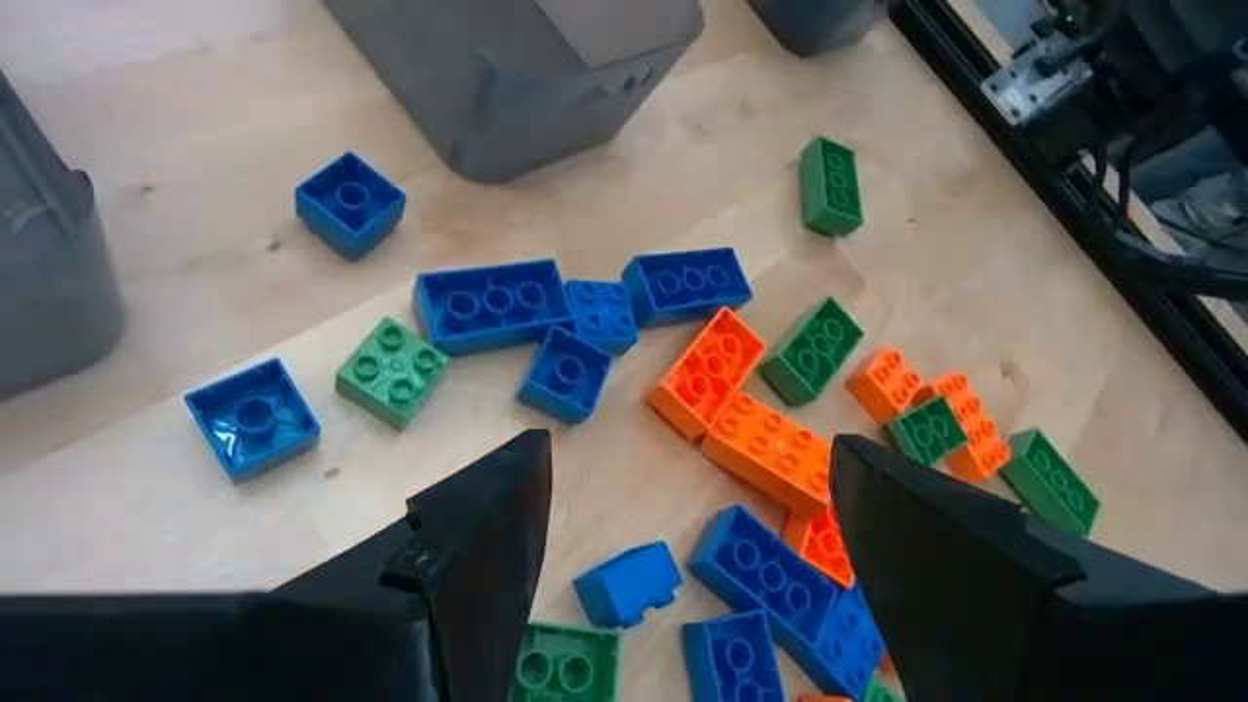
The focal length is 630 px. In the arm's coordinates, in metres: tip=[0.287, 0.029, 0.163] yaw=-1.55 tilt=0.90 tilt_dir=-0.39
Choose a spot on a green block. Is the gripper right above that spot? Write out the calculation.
Green block: pixel (396, 371)
Spot straight below the gripper: (457, 577)
Error right in the picture ≈ -0.037 m
Error up in the picture ≈ 0.076 m
Picture right, in the arm's axes = (cos(yaw), sin(yaw)) = (cos(-1.55), sin(-1.55)) = (0.021, -1.000)
Picture up, in the arm's axes = (-sin(yaw), cos(yaw)) = (1.000, 0.021)
Move = error right · picture right + error up · picture up = -0.037 · (0.021, -1.000) + 0.076 · (1.000, 0.021) = (0.075, 0.039) m
New position = tip + move = (0.287, 0.029) + (0.075, 0.039) = (0.362, 0.068) m
Distance to move = √(0.075² + 0.039²) = 0.085 m
Lined up (within 0.02 m)? 0.085 ≥ 0.02, so no
